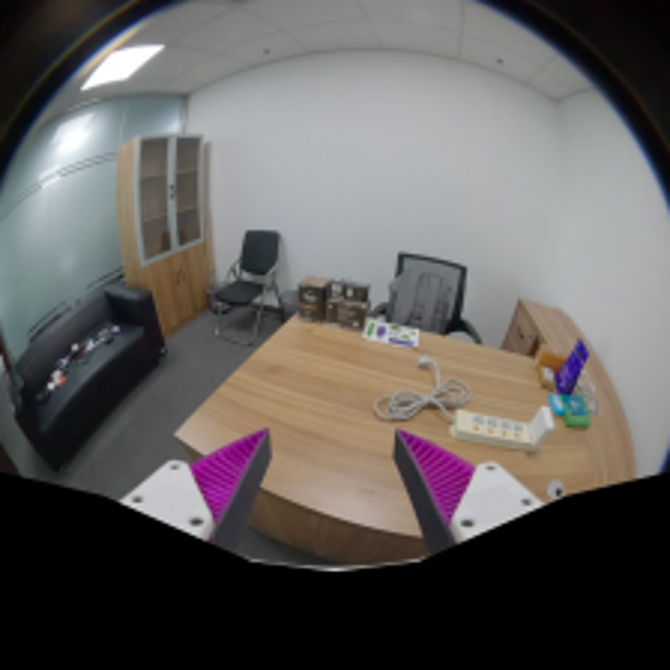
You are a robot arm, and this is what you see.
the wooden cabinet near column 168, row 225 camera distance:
1.70 m
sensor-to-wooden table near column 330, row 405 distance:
0.63 m
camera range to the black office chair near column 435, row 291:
1.27 m
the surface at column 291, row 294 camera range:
2.26 m
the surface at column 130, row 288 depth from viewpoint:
1.46 m
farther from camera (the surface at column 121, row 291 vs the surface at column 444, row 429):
the surface at column 121, row 291
